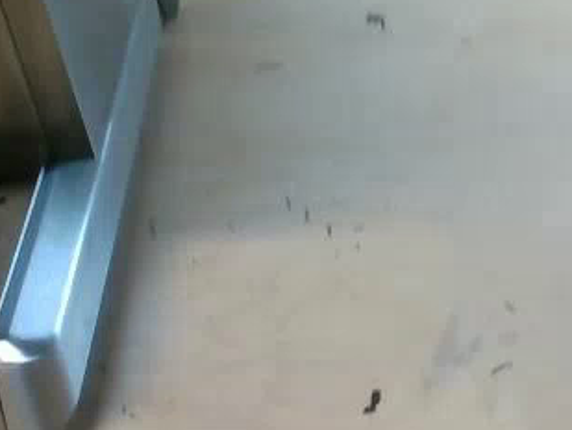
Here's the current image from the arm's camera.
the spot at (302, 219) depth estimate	0.557 m
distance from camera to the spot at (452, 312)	0.494 m
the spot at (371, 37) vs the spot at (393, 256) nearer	the spot at (393, 256)
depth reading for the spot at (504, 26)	0.669 m
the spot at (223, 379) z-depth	0.481 m
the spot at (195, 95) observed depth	0.653 m
